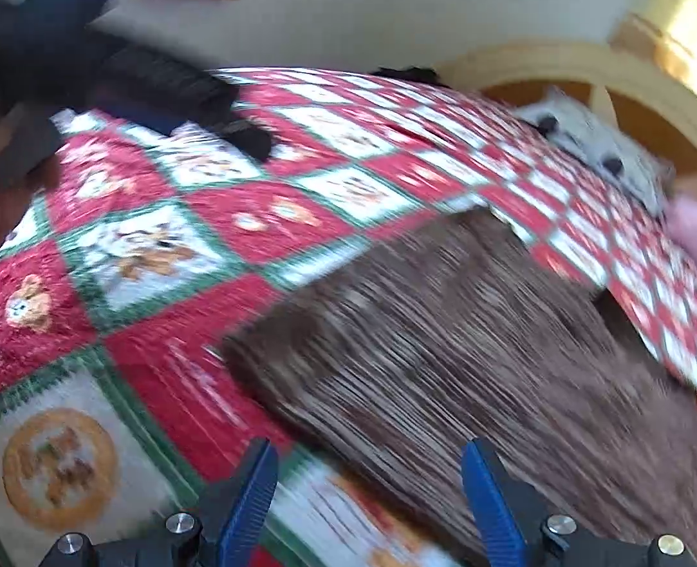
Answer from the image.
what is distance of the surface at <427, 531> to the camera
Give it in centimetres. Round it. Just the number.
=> 14
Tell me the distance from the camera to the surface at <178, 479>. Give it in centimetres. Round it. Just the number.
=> 12
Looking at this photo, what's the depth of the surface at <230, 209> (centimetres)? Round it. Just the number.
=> 27
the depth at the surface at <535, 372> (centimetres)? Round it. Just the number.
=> 22
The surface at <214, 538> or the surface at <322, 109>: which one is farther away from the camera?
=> surface at <322, 109>
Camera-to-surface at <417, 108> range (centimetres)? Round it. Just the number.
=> 74
